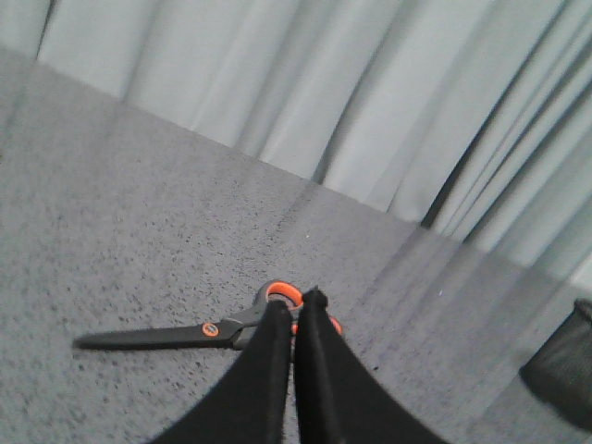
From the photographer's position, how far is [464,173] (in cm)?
79.7

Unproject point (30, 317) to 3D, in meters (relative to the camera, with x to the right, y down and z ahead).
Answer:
(-0.142, 0.061, 0.246)

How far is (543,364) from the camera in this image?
456 mm

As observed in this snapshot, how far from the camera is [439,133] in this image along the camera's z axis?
758mm

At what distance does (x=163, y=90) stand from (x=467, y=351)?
47.7cm

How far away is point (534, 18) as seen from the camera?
0.689m

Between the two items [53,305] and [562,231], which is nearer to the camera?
[53,305]

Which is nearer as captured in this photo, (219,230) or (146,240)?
(146,240)

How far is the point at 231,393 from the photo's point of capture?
73mm

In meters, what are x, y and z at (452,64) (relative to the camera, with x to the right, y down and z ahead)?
(0.223, -0.199, 0.654)

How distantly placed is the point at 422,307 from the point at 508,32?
0.455 metres

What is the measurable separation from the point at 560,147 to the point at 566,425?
535mm

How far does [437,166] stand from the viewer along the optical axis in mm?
789

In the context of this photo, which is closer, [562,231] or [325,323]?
[325,323]

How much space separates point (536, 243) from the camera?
920 millimetres

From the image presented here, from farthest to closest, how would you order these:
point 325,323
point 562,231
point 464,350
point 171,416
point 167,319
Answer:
point 562,231, point 464,350, point 167,319, point 171,416, point 325,323

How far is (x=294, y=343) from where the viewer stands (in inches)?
3.93

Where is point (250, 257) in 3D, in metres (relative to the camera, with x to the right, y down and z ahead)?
(-0.042, 0.049, 0.413)

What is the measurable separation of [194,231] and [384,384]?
20.1 centimetres

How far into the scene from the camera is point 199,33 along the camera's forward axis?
57.3 centimetres

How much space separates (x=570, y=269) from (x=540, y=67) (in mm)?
476

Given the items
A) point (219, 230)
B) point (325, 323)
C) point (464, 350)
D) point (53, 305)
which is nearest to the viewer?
point (325, 323)

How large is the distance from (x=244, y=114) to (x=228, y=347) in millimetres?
389
